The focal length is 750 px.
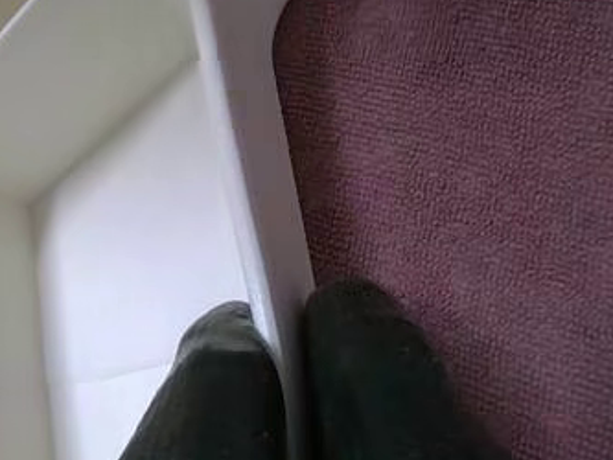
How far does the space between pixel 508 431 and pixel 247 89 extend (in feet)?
0.19

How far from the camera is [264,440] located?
0.07m

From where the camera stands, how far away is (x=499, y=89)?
11.2 centimetres

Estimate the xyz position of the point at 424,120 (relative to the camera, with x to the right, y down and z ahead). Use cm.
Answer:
(1.7, -1.6, 11.5)

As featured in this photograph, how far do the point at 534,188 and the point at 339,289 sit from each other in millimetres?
35

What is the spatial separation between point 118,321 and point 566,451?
78mm

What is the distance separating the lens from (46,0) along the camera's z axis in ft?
0.37

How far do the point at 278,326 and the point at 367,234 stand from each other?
0.111 feet

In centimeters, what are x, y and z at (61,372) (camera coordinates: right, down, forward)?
(-4.7, 2.7, 13.9)

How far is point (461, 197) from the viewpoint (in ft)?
0.36

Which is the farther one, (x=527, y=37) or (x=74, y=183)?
(x=74, y=183)

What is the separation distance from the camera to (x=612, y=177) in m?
0.10

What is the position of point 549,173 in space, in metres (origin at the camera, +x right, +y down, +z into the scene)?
(0.033, -0.008, 0.108)

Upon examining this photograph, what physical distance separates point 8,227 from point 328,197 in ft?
0.22

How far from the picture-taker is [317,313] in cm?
8.6

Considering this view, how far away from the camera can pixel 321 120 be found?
120 mm

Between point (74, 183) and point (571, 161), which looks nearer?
point (571, 161)

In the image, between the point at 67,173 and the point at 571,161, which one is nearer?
the point at 571,161

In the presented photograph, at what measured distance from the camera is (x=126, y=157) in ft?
0.47

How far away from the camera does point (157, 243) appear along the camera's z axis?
5.37 inches

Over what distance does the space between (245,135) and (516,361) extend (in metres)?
0.05
